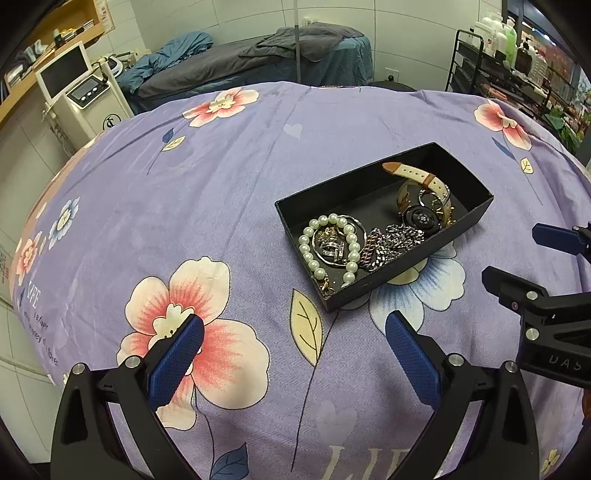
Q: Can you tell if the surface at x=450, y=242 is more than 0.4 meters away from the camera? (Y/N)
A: N
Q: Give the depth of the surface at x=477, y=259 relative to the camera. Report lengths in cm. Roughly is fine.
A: 17 centimeters from the camera.
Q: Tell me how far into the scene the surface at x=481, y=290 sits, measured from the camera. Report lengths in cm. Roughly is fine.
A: Roughly 15 centimeters.
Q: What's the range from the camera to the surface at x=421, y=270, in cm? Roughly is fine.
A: Around 18 centimeters.
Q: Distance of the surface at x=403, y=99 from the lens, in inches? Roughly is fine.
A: Around 13 inches.
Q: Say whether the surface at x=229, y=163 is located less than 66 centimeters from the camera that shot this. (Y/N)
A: Y
